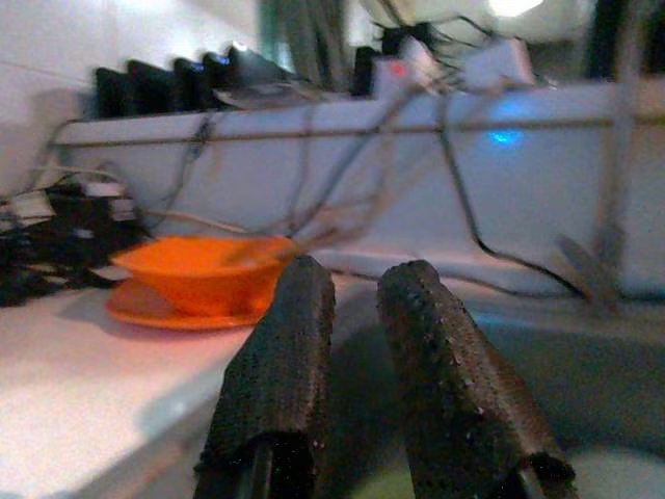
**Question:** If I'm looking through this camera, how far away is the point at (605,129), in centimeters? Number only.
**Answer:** 42.0

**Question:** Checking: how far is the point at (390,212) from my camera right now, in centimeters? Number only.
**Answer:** 52.7

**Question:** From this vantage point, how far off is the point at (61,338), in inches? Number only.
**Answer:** 14.5

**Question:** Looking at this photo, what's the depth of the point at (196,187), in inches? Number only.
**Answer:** 25.6

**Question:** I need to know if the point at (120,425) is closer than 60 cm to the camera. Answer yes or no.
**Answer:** Yes.

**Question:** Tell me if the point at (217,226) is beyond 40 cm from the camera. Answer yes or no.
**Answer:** Yes.

